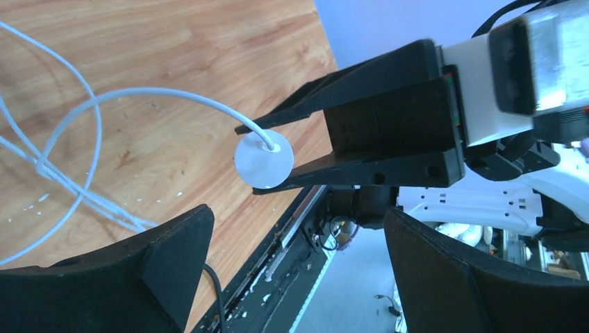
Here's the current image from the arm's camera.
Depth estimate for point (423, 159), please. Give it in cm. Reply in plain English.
It's roughly 16.8 cm from the lens.
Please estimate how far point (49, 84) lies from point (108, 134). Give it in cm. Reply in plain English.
Around 6.2 cm.
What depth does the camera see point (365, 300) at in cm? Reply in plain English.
Roughly 69.0 cm.
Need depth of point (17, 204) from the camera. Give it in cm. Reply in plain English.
Its depth is about 23.9 cm.
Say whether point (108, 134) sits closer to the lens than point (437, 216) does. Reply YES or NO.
YES
